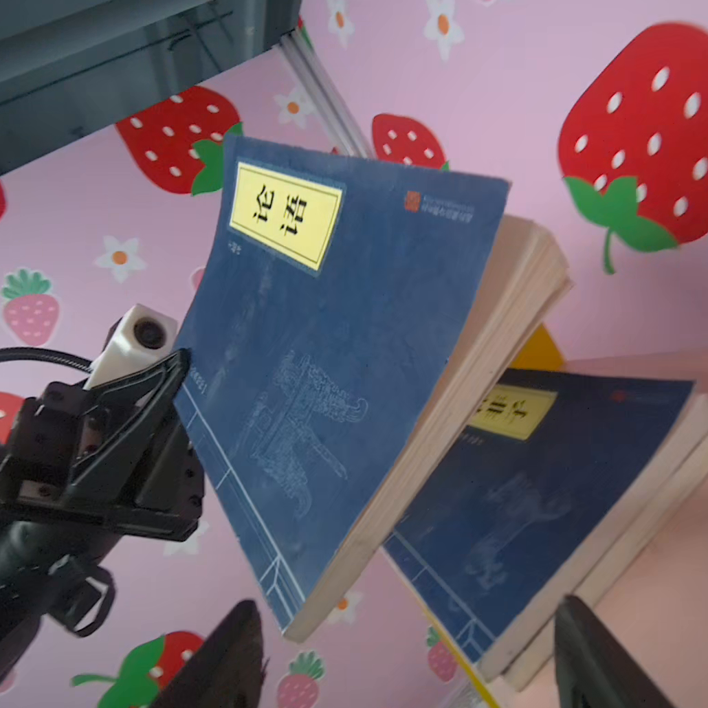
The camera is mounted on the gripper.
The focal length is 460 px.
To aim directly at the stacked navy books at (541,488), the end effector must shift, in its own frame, down.
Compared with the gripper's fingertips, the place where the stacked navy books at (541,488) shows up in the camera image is higher.
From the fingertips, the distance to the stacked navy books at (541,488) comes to 5 inches.
